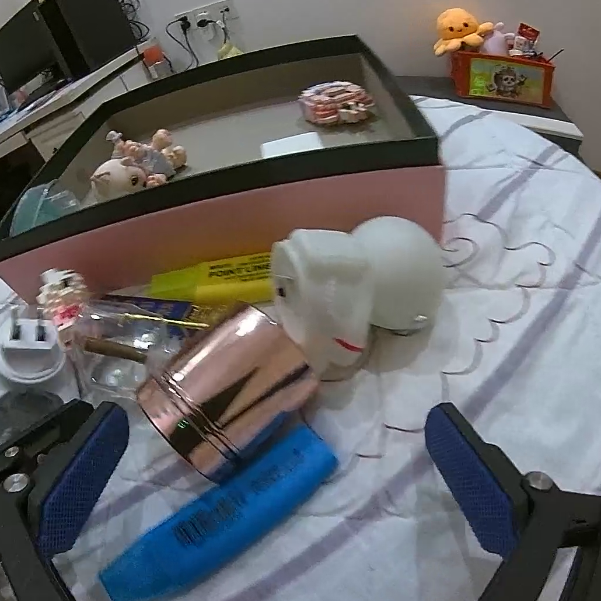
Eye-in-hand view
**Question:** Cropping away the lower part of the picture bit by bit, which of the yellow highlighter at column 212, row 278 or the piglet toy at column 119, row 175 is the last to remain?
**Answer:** The piglet toy.

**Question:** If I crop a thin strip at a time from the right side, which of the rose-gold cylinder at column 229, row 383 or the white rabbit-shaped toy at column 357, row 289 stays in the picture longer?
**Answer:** The rose-gold cylinder.

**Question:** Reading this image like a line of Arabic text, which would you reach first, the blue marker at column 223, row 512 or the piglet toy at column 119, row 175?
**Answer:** The blue marker.

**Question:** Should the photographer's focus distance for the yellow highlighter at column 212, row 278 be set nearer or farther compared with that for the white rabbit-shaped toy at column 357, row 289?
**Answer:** Farther.

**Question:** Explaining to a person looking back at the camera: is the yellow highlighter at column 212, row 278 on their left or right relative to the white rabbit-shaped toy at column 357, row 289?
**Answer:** Right.

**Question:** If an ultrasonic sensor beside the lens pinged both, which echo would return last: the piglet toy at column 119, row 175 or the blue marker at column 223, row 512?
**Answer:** The piglet toy.

